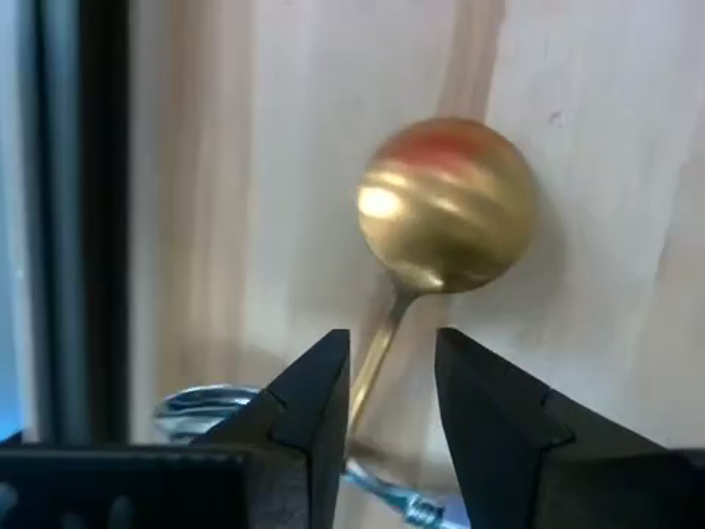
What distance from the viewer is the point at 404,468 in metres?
0.132

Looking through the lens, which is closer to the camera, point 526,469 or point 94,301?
point 526,469

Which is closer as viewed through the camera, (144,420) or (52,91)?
(52,91)

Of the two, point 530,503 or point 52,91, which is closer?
point 530,503

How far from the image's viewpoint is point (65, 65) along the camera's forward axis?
0.384 ft

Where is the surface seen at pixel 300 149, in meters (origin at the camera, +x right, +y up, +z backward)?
(-0.013, 0.029, -0.122)

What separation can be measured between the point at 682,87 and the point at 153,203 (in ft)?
0.435

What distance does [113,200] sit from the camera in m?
0.134

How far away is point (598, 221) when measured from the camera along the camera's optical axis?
0.106m

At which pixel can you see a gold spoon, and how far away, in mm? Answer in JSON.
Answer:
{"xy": [448, 206], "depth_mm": 99}

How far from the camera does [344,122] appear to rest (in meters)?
0.117

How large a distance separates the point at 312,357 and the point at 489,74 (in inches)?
2.89

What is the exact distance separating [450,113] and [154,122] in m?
0.080

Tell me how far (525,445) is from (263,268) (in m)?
0.087

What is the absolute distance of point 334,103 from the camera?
0.117 meters

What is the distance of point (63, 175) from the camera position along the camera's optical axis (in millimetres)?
124

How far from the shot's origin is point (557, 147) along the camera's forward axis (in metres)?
0.106

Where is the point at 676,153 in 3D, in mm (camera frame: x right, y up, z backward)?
(69, 23, -100)
